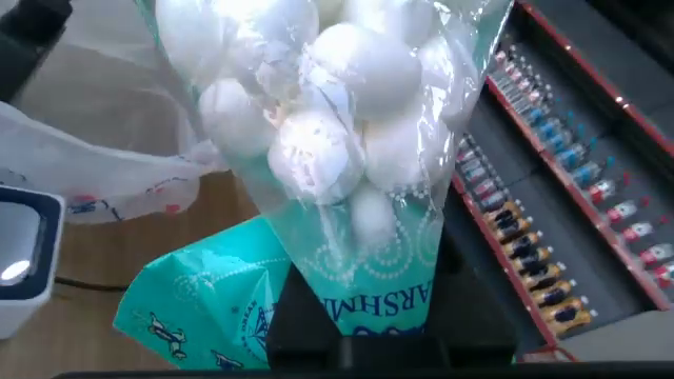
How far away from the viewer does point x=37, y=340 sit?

Around 274mm.

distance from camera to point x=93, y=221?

Around 348mm.

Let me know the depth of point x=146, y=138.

Around 452mm.

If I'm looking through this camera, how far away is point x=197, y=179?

Around 409mm.

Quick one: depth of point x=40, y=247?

Around 248mm.

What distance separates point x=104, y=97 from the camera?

Around 431mm.

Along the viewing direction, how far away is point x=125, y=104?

Around 449mm.

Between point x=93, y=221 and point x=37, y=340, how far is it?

Around 116mm.

